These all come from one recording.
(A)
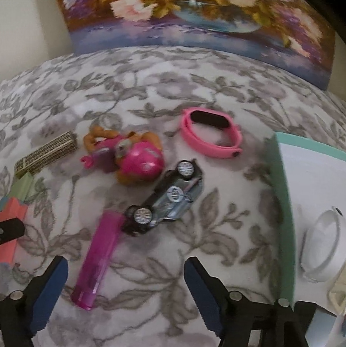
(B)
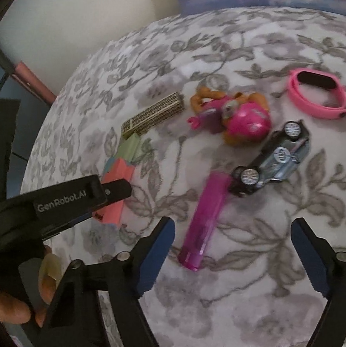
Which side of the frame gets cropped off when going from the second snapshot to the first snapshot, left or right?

Left.

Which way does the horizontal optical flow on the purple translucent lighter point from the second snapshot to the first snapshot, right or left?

Left.

